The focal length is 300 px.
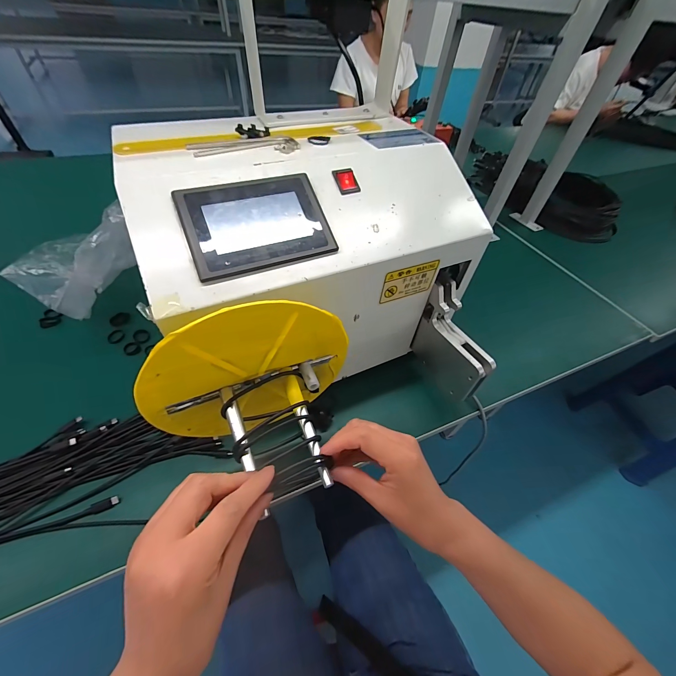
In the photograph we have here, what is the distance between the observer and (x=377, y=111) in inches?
18.01

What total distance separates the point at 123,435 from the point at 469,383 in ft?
1.557

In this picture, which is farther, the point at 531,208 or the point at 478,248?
the point at 531,208

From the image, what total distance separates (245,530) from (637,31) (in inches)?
39.17

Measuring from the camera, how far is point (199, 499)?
0.188m

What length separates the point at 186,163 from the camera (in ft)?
1.027

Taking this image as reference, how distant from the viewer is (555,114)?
1496 millimetres

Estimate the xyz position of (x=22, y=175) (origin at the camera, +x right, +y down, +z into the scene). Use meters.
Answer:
(-1.194, -0.616, 1.131)

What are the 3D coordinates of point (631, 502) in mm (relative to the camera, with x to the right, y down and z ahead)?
(1249, 698, 1271)

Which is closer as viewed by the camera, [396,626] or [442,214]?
[442,214]

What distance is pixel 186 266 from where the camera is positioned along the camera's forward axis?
27.3cm

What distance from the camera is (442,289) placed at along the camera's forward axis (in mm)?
399

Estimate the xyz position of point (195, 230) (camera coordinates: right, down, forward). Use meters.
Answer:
(-0.134, -0.101, 0.281)

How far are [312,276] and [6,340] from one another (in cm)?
108.7

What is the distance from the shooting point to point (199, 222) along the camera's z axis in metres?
0.284

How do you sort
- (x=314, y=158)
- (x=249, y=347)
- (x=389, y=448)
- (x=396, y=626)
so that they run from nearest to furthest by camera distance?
1. (x=389, y=448)
2. (x=249, y=347)
3. (x=314, y=158)
4. (x=396, y=626)

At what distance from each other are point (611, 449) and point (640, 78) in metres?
1.570

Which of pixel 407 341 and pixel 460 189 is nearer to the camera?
pixel 460 189

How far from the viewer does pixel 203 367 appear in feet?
0.846

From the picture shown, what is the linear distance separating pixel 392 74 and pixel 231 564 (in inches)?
22.93

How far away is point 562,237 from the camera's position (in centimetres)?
90.7

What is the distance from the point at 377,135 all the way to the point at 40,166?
4.911ft

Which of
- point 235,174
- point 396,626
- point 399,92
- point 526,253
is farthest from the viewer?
point 399,92
